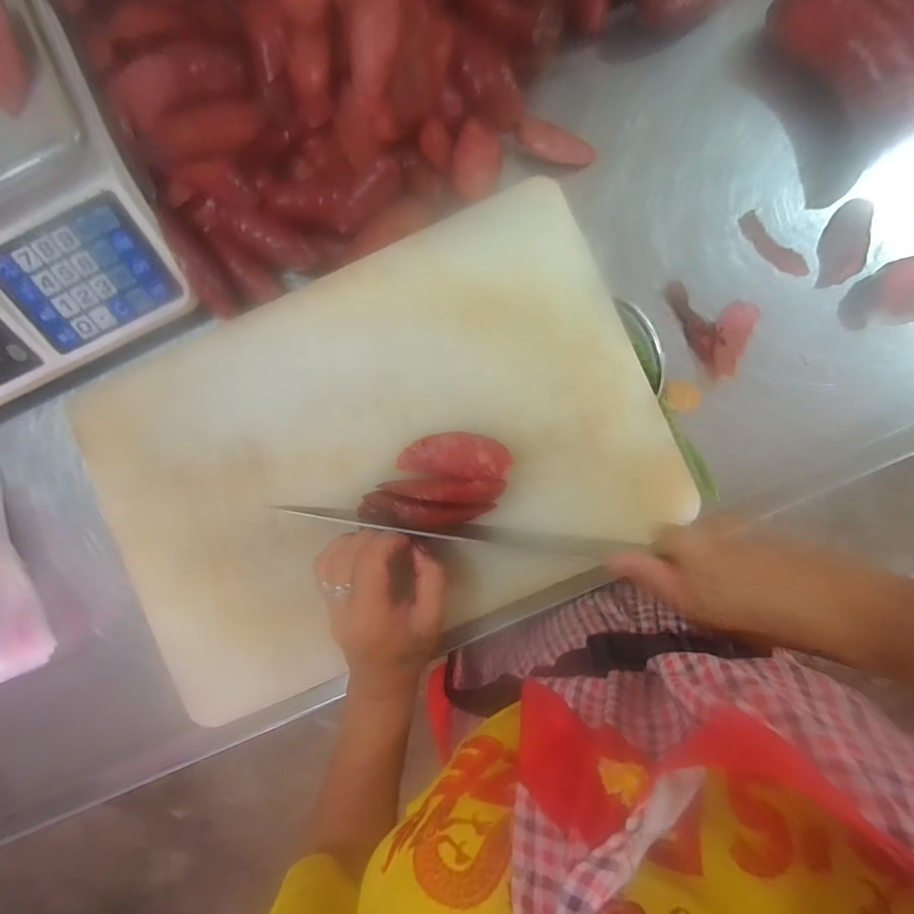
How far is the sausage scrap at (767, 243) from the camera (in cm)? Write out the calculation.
Edges: (739, 216), (804, 276)
Real size ≈ 6.9 cm
Size in pixels = √((804 − 739)² + (276 − 216)²) = 88 px
Focal length ≈ 460 px
Distance from the camera = focal length × real size / size in pixels = 460 × 6.9 / 88 = 36.1 cm
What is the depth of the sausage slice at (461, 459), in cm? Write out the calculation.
Edges: (399, 453), (512, 464)
Real size ≈ 8.6 cm
Size in pixels = √((512 − 399)² + (464 − 453)²) = 114 px
Distance from the camera = focal length × real size / size in pixels = 460 × 8.6 / 114 = 34.7 cm
